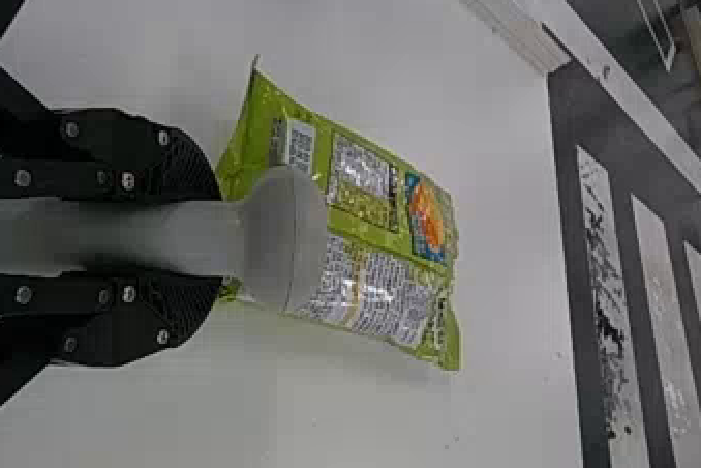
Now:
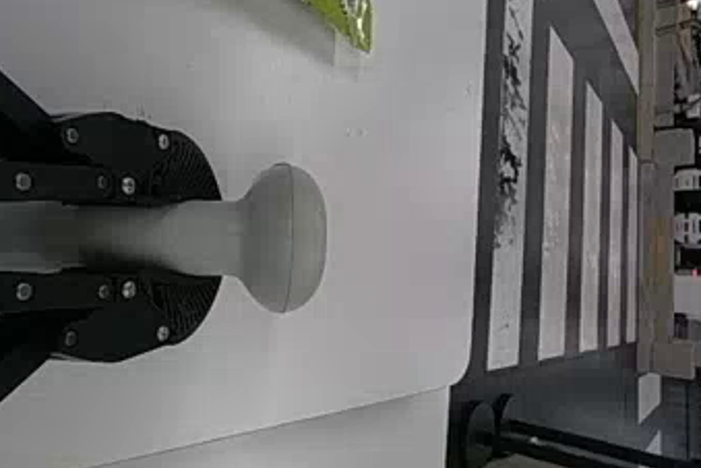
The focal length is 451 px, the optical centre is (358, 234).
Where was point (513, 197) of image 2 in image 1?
[622, 376]
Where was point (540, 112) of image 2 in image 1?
[637, 281]
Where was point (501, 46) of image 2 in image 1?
[581, 220]
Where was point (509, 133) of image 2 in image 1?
[605, 306]
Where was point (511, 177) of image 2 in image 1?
[616, 352]
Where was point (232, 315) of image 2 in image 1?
out of view
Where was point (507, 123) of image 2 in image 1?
[601, 295]
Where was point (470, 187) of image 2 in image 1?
[571, 459]
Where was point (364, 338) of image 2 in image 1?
out of view
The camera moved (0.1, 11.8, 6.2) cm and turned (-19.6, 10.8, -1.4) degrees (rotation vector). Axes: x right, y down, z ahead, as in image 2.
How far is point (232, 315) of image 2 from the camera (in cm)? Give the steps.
Same point in image 1: out of view, so can't triangulate
Estimated depth ≈ 27.1 cm
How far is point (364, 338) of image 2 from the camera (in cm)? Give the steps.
Same point in image 1: out of view, so can't triangulate
Estimated depth ≈ 36.2 cm
